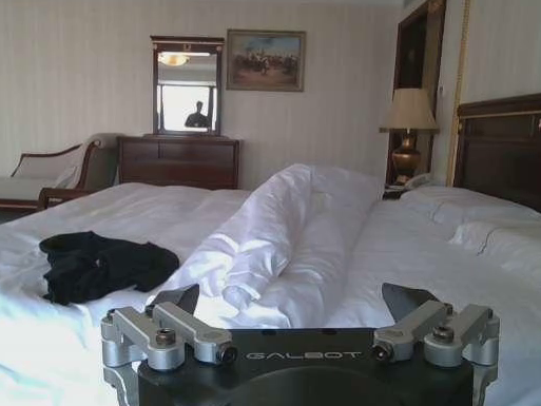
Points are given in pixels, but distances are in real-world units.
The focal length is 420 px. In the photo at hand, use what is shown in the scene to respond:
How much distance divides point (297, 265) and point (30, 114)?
4.35 meters

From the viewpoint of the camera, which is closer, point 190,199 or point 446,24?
point 190,199

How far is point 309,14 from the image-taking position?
4.14m

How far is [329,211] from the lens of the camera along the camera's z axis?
4.463 ft

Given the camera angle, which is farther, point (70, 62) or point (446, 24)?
point (70, 62)

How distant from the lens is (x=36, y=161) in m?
4.28

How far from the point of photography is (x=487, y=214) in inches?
71.16

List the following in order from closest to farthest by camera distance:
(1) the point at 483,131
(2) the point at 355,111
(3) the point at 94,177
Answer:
(1) the point at 483,131
(3) the point at 94,177
(2) the point at 355,111

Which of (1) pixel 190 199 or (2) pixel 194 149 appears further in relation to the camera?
(2) pixel 194 149

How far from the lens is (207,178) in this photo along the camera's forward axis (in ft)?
12.97

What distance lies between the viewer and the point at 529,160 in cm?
192.5

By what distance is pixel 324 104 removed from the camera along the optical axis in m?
4.30

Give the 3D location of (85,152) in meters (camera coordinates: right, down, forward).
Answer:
(-1.633, -0.448, 3.655)

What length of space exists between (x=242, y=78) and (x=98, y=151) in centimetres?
158.1

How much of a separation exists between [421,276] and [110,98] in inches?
155.34

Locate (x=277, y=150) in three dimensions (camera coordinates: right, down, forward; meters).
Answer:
(0.076, -0.555, 4.377)

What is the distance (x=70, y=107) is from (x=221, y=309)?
421.5cm

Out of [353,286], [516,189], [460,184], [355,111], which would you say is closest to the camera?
[353,286]

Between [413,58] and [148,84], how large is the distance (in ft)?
8.78

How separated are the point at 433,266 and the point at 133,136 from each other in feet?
12.22

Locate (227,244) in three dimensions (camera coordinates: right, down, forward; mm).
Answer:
(-93, 88, 896)

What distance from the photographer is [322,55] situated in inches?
165.87

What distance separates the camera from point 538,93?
1937 mm
